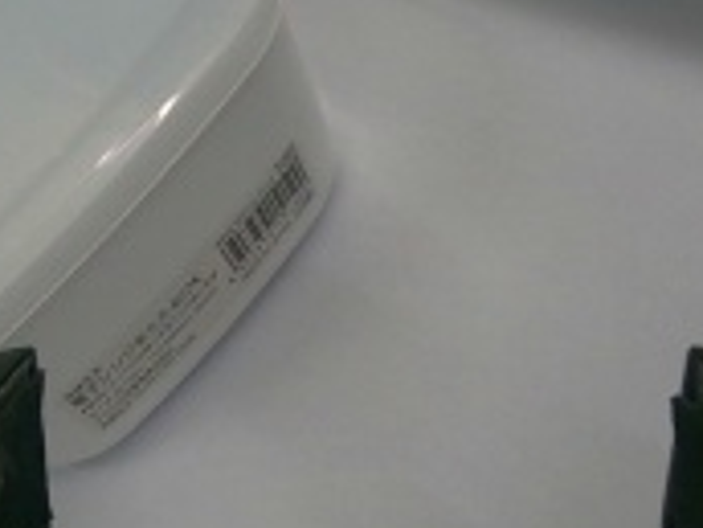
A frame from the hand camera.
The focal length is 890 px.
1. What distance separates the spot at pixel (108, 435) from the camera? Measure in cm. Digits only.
17.9
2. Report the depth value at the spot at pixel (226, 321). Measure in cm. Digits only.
19.1
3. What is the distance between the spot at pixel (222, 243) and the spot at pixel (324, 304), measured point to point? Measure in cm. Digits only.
3.2
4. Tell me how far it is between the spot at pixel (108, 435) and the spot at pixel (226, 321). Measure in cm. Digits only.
3.5
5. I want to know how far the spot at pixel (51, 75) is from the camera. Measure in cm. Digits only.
15.9
